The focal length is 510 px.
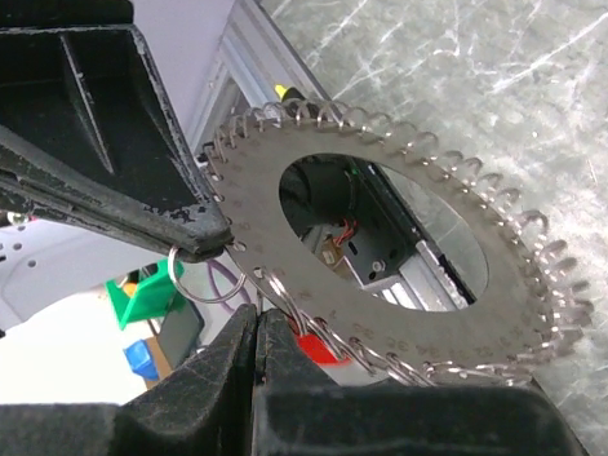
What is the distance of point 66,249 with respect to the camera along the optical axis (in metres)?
0.359

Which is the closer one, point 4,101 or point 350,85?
point 4,101

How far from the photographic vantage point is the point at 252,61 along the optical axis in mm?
623

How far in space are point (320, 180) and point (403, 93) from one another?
0.342ft

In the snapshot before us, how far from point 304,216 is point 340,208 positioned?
0.050m

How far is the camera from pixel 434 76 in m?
0.430

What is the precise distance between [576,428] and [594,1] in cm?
28.7

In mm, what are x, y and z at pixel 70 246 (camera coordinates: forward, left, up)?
(360, 170, -13)

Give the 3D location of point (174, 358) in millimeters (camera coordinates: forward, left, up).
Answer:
(864, 225, -227)

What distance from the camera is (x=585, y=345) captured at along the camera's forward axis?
35.3 centimetres

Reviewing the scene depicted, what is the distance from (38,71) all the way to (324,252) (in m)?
0.393

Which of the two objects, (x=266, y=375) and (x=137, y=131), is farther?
(x=137, y=131)

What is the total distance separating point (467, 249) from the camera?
0.418 metres

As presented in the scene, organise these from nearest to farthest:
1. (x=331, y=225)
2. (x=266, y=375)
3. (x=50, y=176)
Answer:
(x=266, y=375) < (x=50, y=176) < (x=331, y=225)

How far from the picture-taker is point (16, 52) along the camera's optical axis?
0.495 ft

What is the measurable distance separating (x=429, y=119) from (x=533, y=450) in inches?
16.84

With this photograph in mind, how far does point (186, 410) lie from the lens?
0.071 meters

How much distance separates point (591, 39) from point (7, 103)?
34.2 cm

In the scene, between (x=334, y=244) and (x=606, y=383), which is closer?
(x=606, y=383)

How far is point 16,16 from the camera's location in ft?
0.488

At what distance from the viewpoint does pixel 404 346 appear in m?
0.161

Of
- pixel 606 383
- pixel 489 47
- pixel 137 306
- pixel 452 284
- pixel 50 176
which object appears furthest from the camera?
pixel 137 306

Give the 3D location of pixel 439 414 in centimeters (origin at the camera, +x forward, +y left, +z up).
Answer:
(3.4, -0.9, -1.3)
